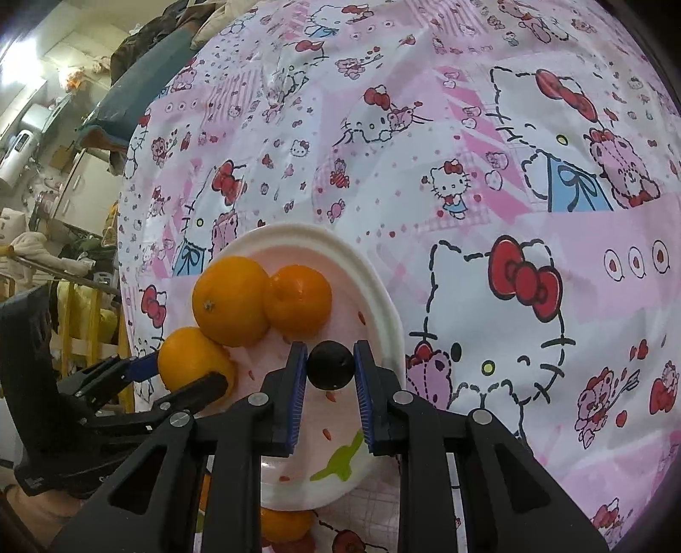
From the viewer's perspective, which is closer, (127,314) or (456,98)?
(456,98)

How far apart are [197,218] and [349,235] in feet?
0.580

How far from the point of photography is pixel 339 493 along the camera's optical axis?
10.7cm

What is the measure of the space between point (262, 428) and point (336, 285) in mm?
103

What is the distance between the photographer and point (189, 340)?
0.161 meters

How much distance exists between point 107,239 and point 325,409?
214.2cm

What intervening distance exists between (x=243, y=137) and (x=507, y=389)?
0.326 meters

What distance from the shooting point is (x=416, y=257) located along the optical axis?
0.456 ft

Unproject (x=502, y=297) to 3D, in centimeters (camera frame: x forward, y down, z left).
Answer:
(10.8, 0.7, -8.4)

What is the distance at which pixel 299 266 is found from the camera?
0.155 m

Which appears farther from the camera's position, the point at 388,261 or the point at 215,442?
the point at 388,261

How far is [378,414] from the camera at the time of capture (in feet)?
0.234

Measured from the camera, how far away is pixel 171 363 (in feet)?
0.498

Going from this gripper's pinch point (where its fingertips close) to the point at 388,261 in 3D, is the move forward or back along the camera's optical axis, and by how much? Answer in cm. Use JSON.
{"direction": "forward", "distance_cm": 1.9}

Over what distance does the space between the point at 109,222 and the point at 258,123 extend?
1.993 meters

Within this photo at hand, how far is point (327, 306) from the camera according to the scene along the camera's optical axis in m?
0.151

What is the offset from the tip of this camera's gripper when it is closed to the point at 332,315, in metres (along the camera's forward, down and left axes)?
(0.032, -0.017, 0.000)

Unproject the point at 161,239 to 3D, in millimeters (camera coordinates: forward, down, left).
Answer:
(262, -52, 199)

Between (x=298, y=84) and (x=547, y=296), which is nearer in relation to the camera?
(x=547, y=296)

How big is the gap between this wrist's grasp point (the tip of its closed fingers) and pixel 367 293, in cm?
3.8

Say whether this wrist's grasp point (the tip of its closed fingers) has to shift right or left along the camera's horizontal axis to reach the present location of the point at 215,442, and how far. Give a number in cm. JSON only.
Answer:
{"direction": "left", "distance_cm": 3.4}

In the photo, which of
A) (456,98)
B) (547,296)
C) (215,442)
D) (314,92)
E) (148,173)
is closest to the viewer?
(215,442)

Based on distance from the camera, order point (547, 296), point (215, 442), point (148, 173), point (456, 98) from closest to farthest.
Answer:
point (215, 442) < point (547, 296) < point (456, 98) < point (148, 173)

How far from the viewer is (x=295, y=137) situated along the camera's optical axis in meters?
0.198

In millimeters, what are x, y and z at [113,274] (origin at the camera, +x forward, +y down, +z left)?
(1584, -73, 1747)

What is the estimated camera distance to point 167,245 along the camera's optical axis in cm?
25.8

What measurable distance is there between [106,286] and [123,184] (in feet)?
3.742
